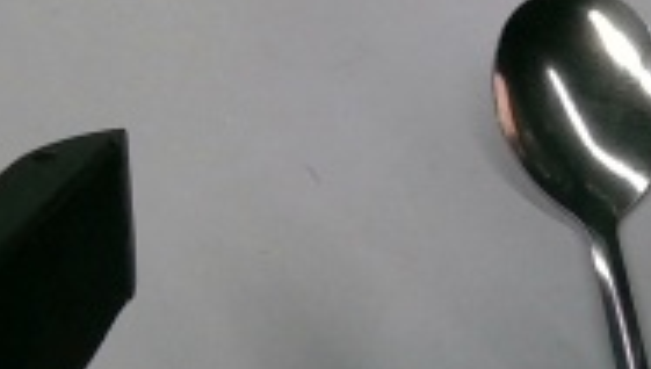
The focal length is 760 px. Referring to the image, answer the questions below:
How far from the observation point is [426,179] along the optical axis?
0.521ft

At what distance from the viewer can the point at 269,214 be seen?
0.532 ft

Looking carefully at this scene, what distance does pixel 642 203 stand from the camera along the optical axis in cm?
14.5

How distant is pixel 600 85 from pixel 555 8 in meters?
0.019

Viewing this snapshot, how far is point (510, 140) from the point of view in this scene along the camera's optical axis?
152mm

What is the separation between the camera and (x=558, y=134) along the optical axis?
0.148 metres

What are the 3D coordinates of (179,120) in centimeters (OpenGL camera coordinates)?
(-3.5, 1.6, -18.3)

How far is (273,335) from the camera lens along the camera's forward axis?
146 millimetres

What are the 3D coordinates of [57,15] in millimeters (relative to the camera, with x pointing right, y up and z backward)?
(-76, 48, -217)

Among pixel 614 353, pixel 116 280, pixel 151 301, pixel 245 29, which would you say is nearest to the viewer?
pixel 116 280

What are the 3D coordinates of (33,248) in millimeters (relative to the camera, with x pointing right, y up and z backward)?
(-26, -6, -71)

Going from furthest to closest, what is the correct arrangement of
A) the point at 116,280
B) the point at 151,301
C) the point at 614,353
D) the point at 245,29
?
the point at 245,29
the point at 151,301
the point at 614,353
the point at 116,280

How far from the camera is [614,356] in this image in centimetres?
13.0

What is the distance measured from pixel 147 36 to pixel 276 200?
0.069 metres

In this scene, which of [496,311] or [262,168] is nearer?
[496,311]

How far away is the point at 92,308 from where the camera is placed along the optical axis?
0.083 meters

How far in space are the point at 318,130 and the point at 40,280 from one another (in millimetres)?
105

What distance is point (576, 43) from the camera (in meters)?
0.152

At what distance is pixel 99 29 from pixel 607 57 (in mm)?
135

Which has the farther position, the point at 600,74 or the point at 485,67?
the point at 485,67

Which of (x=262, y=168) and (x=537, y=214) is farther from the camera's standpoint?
(x=262, y=168)

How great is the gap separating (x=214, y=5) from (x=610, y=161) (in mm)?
114

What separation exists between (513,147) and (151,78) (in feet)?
0.311
